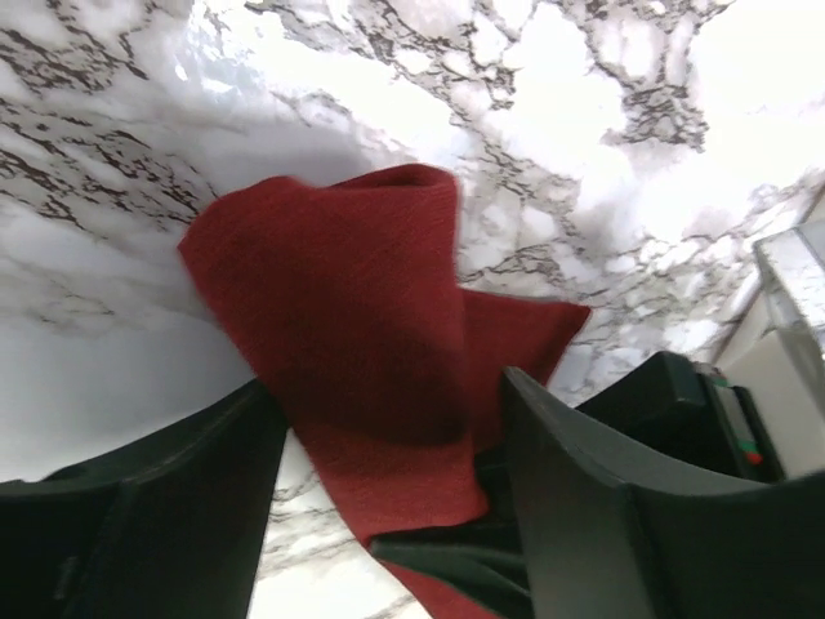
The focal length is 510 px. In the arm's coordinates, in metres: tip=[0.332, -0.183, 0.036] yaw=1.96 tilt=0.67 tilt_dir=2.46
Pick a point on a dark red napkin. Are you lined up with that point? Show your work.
Dark red napkin: pixel (328, 283)
Spot straight below the gripper: (394, 379)
Error right in the image ~ -0.017 m
Error up in the image ~ 0.037 m
Image right, in the arm's axes = (cos(yaw), sin(yaw)) = (cos(1.96), sin(1.96)) = (-0.379, 0.925)
Image up, in the arm's axes = (-sin(yaw), cos(yaw)) = (-0.925, -0.379)
Move = error right * image right + error up * image up = -0.017 * (-0.379, 0.925) + 0.037 * (-0.925, -0.379) = (-0.028, -0.030) m
Target = tip + move = (0.332, -0.183) + (-0.028, -0.030) = (0.304, -0.213) m
Distance to move = sqrt((-0.028)**2 + (-0.030)**2) = 0.041 m
Lined up (within 0.02 m)? 0.041 >= 0.02, so no
